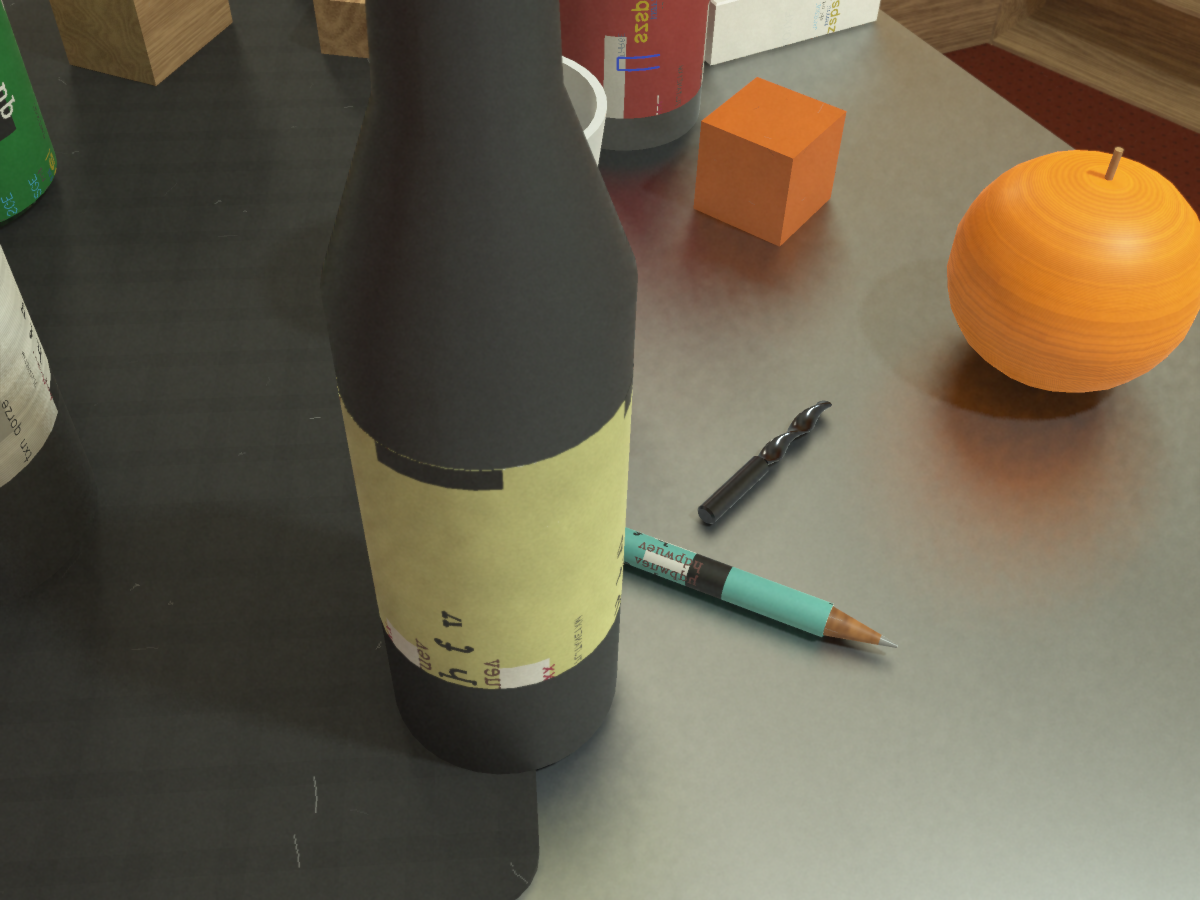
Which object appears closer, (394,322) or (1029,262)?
(394,322)

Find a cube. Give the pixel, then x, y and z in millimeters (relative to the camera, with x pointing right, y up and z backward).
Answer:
[767, 160], at (60, 104, -453)

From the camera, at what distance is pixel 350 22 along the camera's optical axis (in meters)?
0.544

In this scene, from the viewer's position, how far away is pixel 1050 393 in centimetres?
42.3

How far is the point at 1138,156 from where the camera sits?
179.1 centimetres

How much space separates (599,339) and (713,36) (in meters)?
0.365

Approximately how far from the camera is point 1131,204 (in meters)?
0.376

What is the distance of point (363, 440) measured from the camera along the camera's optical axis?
0.803ft

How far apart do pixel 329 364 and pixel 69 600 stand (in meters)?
0.114

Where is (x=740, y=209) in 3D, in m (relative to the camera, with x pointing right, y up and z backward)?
(0.053, 0.091, -0.475)

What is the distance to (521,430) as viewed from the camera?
0.754 ft

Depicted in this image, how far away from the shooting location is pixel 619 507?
0.273 meters

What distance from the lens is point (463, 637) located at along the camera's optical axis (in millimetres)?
276

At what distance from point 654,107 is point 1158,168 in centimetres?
150.3

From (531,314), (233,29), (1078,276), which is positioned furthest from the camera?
(233,29)

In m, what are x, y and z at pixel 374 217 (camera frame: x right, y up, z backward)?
(-0.038, 0.039, -0.212)

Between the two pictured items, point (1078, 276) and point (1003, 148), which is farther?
point (1003, 148)

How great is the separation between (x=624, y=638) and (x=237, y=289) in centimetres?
19.8
